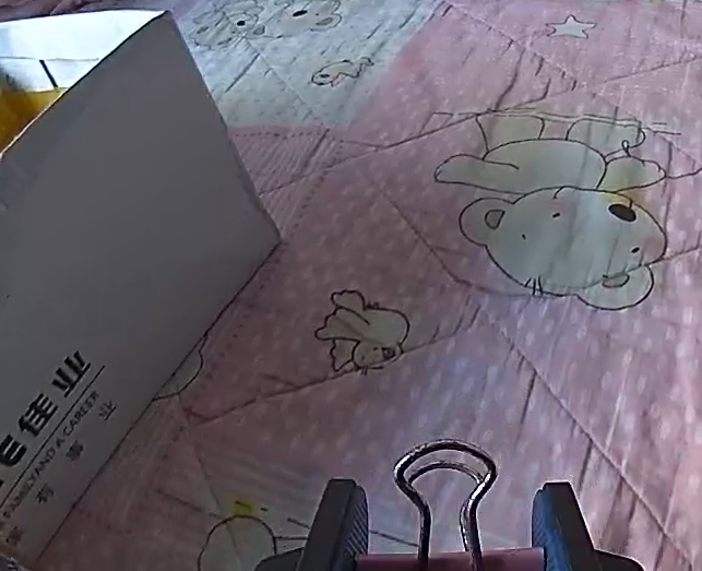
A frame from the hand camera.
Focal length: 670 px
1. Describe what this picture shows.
A gripper holding a binder clip is above a pink and white quilted fabric with cartoon animal prints, with an open white box on the left.
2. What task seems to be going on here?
Moving a binder clip, perhaps to the box
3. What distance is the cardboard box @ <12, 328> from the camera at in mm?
201
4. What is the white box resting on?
The white box is on a quilted fabric printed with cartoon animals.
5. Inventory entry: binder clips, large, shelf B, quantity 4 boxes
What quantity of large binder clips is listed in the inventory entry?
4 boxes
